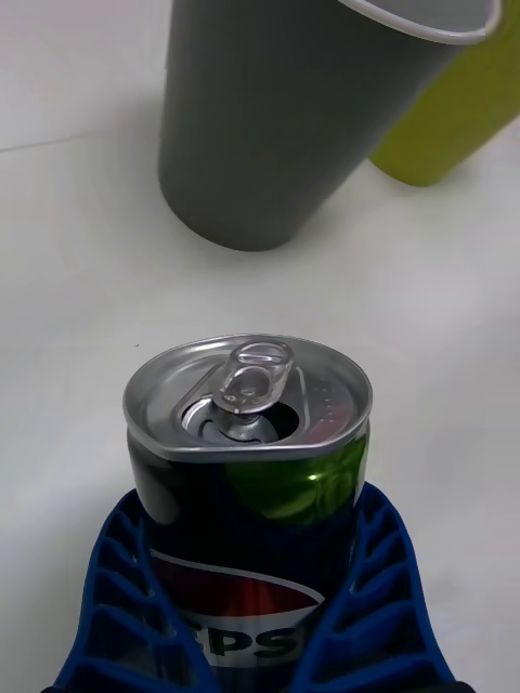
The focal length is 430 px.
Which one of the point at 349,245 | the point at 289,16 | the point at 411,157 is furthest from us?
the point at 411,157

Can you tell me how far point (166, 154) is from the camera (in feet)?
1.18

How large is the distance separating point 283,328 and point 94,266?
0.17 meters

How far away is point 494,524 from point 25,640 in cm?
39.2

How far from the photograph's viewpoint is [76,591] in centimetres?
26.2

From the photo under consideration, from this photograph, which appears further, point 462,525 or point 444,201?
point 444,201

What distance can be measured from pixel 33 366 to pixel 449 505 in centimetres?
37.2

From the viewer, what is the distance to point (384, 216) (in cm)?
50.9

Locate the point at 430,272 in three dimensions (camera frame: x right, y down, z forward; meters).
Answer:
(0.204, -0.091, 0.502)

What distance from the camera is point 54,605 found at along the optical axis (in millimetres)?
255

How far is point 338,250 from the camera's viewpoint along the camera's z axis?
458 mm

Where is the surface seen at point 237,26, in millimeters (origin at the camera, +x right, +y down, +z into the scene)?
(-11, -176, 229)

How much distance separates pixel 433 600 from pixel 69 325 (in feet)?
1.21

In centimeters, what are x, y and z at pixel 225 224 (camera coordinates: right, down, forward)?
(-2.9, -11.0, 37.5)

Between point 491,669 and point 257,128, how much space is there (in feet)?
1.49

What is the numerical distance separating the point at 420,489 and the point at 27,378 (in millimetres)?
339

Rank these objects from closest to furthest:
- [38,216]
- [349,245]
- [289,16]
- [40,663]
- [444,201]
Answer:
[289,16] < [40,663] < [38,216] < [349,245] < [444,201]

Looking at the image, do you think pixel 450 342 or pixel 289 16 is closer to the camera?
pixel 289 16

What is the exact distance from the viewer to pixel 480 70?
0.41 meters

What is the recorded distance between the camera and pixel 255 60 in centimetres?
23.9

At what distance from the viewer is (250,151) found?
0.29 metres

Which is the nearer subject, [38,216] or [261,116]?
[261,116]

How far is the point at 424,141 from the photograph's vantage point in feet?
1.60
